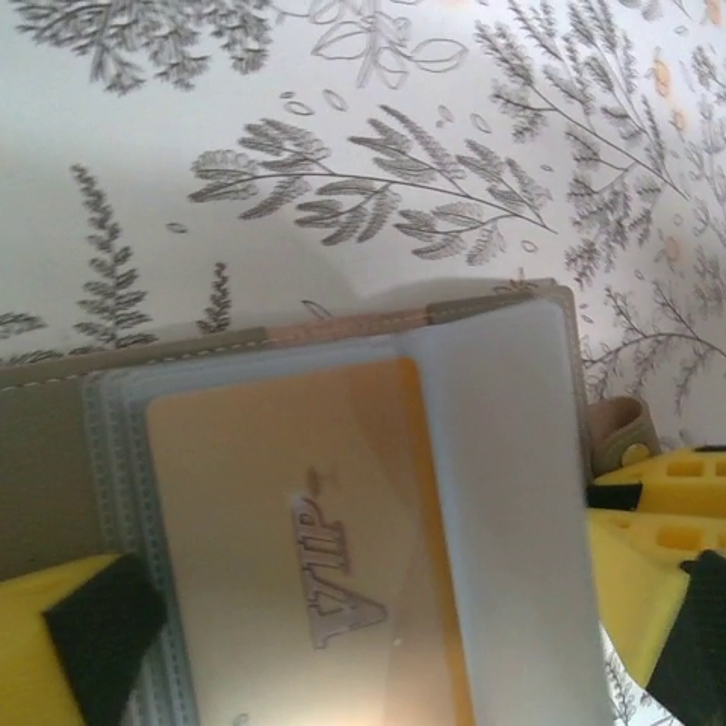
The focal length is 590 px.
**A pointer held at the orange credit card located at column 303, row 560 should indicate the pale sleeve page located at column 515, row 499. Which way in the image does it aim horizontally, right or left?**
right

**To slide the card holder located at column 8, row 469 away from the centre of the photo, which side of it should I push, left or right?**
right

**If the image were rotated 180 degrees in its own plane, which side of the pale sleeve page located at column 515, row 499 would the orange credit card located at column 303, row 560 be on, left or right?**
right

